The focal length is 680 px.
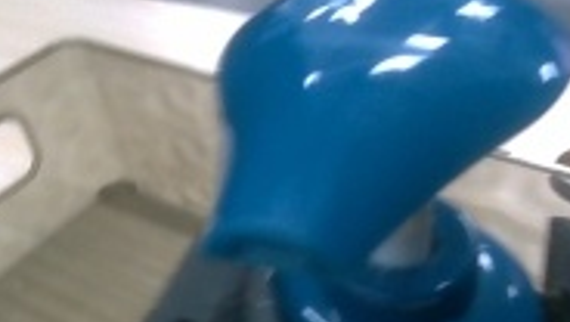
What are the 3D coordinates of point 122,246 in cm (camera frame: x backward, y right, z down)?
(-30.0, -7.1, 3.8)

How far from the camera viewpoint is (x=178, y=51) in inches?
17.60

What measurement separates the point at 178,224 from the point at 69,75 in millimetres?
77

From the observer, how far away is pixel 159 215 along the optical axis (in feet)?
1.030

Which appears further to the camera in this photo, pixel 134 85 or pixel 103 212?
pixel 103 212

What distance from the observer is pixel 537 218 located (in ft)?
0.675

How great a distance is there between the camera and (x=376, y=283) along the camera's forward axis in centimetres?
6.6

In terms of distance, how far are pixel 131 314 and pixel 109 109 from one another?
0.092 m

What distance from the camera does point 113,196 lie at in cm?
32.8

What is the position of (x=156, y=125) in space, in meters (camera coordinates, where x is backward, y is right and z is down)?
(-0.294, -0.054, -0.014)

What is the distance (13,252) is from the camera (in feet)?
0.968

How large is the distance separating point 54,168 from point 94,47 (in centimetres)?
5.7

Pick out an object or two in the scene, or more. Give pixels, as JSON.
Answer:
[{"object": "blue spout", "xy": [385, 100]}]

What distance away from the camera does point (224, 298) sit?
0.077m

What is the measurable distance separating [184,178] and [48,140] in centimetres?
5.8

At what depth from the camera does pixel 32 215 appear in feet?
0.981
